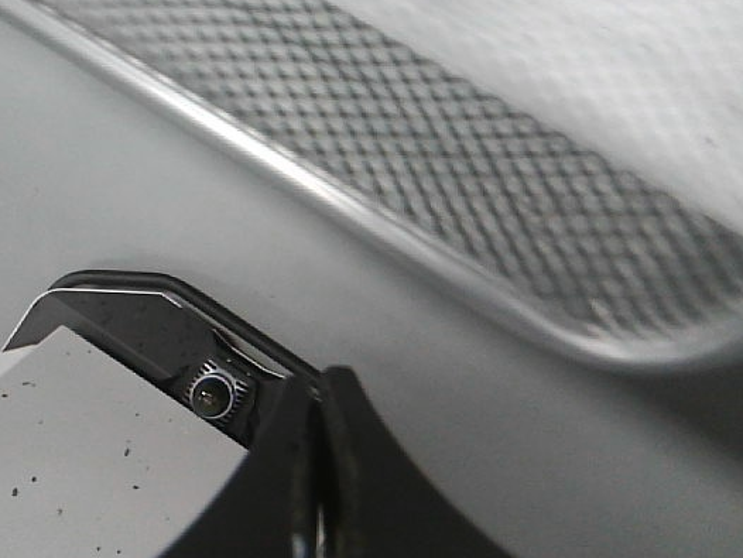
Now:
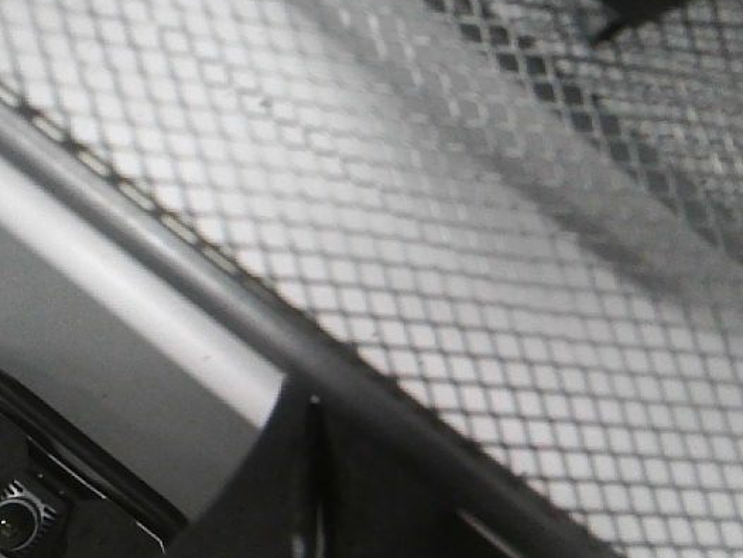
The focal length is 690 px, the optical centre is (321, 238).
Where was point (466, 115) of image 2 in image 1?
out of view
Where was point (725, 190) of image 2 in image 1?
out of view
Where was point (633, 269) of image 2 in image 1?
out of view
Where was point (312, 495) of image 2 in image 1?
on the gripper
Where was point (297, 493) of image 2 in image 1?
on the gripper
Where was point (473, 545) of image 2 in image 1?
on the gripper
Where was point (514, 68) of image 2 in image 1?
out of view
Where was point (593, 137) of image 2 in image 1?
out of view
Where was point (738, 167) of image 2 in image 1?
out of view
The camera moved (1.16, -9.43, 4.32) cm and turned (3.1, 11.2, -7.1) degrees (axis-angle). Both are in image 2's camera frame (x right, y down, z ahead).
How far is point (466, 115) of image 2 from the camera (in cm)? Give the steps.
Same point in image 1: out of view, so can't triangulate
Depth by eye ≈ 17.3 cm
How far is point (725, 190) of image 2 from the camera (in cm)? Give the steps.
Same point in image 1: out of view, so can't triangulate
Depth by eye ≈ 18.1 cm
